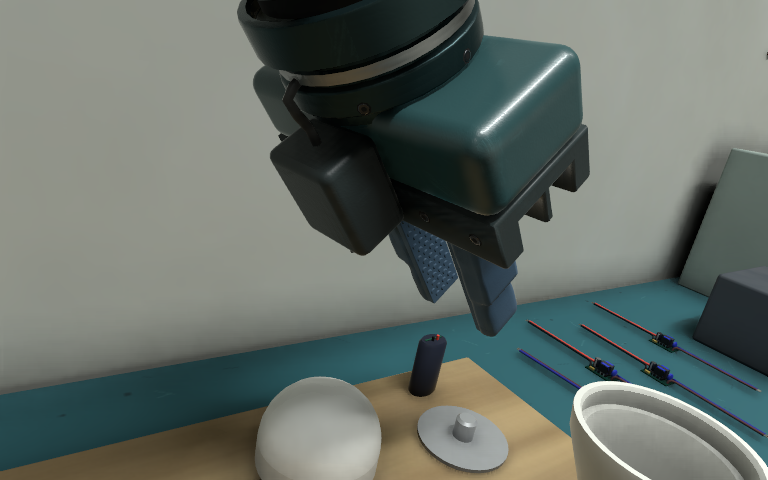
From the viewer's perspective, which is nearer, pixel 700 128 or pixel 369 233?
pixel 369 233

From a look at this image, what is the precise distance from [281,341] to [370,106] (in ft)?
0.907

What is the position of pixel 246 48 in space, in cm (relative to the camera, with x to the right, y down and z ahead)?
(-7.8, -10.9, 28.9)

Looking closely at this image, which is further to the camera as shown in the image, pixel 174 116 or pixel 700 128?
pixel 700 128

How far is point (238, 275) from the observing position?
0.339m

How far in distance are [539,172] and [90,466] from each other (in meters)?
0.228

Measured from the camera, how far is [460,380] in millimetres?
349

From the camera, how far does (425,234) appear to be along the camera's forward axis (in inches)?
9.09

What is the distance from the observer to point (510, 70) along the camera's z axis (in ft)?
0.439

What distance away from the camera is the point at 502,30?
39.1 centimetres

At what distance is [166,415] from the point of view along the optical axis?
0.926ft

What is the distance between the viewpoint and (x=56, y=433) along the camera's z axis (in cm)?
25.6

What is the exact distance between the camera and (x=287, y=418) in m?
0.228

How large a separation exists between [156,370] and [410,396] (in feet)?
0.524

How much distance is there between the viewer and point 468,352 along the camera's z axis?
1.352 ft

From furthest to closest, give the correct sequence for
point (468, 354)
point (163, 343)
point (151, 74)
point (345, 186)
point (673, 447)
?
point (468, 354) > point (163, 343) > point (151, 74) > point (673, 447) > point (345, 186)

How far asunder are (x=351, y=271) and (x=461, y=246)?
0.240 meters

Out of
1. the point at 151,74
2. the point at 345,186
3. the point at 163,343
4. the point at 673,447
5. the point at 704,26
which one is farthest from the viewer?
the point at 704,26

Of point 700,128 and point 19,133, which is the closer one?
point 19,133

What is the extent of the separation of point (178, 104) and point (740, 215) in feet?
2.167

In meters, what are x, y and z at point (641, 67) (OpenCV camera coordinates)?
(0.259, -0.173, 0.511)

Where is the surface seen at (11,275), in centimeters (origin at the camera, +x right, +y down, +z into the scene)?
(-19.3, 1.8, 26.4)

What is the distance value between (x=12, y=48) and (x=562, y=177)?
24.6 centimetres
